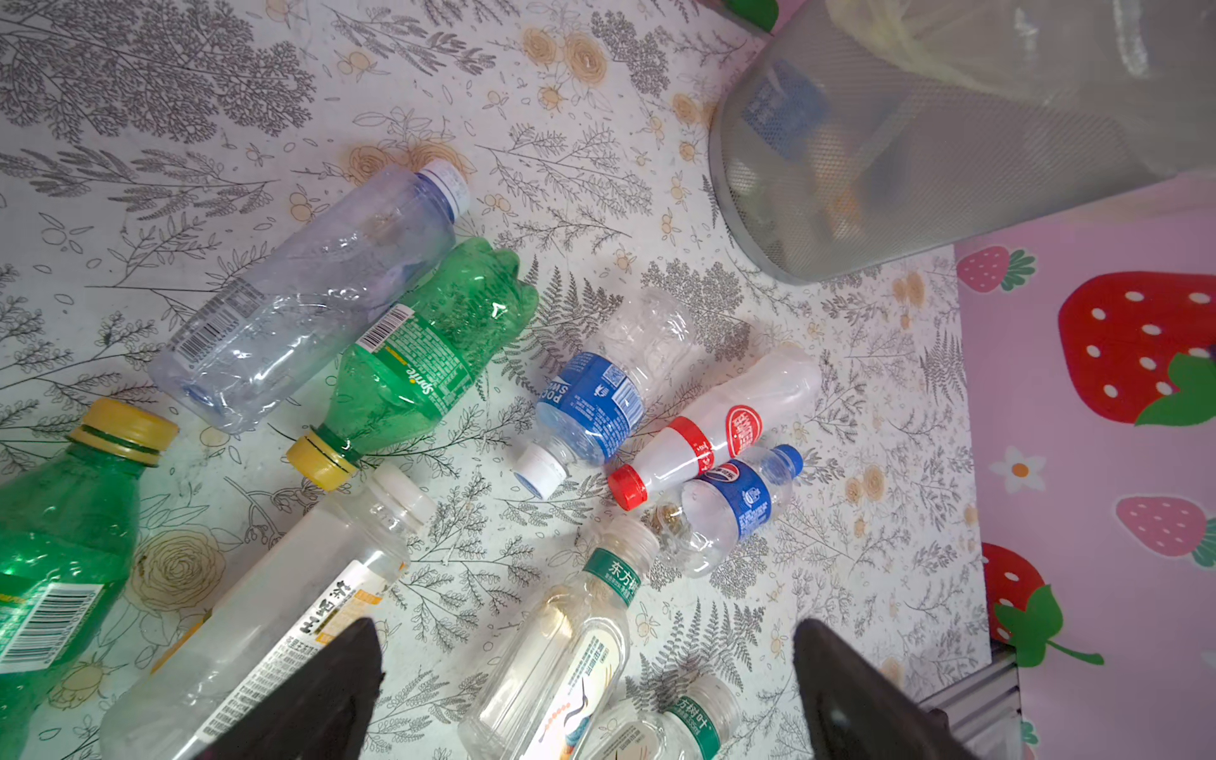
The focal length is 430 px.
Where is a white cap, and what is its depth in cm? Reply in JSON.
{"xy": [538, 468], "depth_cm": 26.8}
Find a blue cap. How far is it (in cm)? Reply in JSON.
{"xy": [787, 452], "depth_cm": 38.2}
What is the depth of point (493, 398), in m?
0.305
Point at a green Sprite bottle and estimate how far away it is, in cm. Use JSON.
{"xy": [407, 370], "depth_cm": 22.2}
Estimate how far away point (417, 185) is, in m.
0.241
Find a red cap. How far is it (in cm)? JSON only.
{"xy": [627, 484], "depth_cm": 31.9}
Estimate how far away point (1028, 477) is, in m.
0.604
